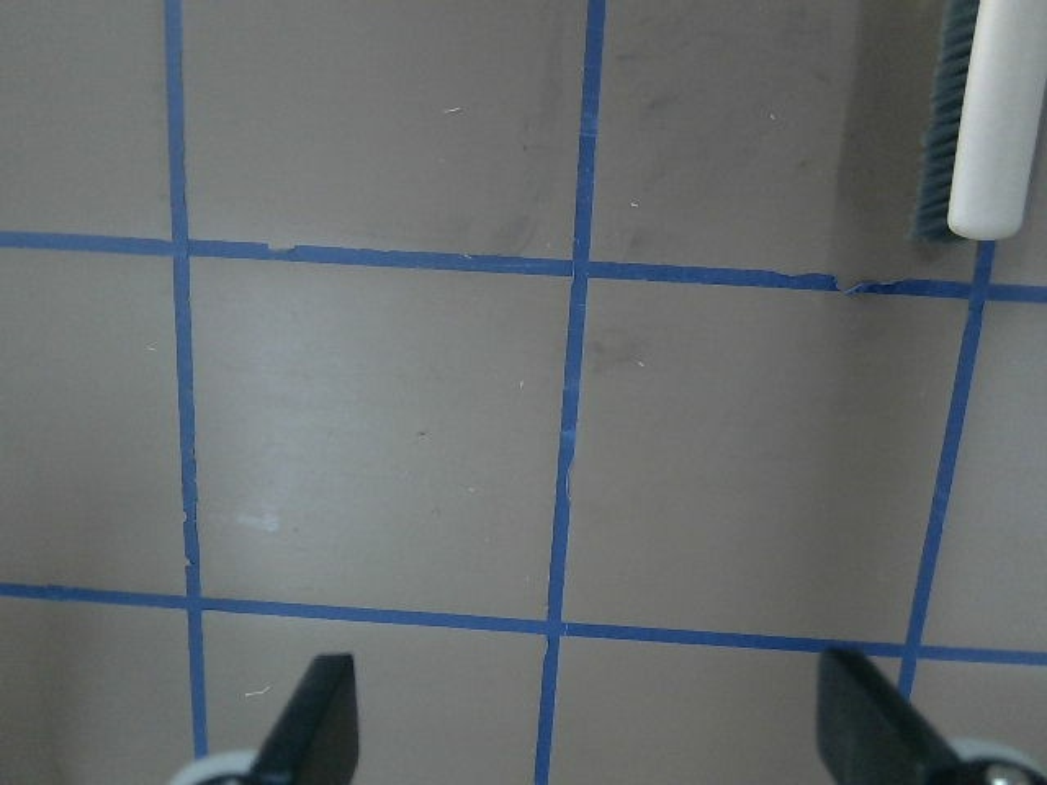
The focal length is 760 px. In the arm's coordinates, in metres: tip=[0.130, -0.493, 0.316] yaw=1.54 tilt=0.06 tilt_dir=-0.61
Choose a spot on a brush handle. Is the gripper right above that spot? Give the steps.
Brush handle: pixel (1008, 53)
Spot straight below the gripper: (566, 409)
Error right in the picture ≈ 0.218 m
Error up in the picture ≈ 0.187 m
Picture right, in the arm's axes = (cos(yaw), sin(yaw)) = (cos(1.54), sin(1.54)) = (0.031, 1.000)
Picture up, in the arm's axes = (-sin(yaw), cos(yaw)) = (-1.000, 0.031)
Move = error right × picture right + error up × picture up = 0.218 × (0.031, 1.000) + 0.187 × (-1.000, 0.031) = (-0.180, 0.224) m
New position = tip + move = (0.130, -0.493) + (-0.180, 0.224) = (-0.050, -0.269) m
Distance to move = √((-0.180)² + 0.224²) = 0.287 m
Lined up (within 0.02 m)? 0.287 ≥ 0.02, so no
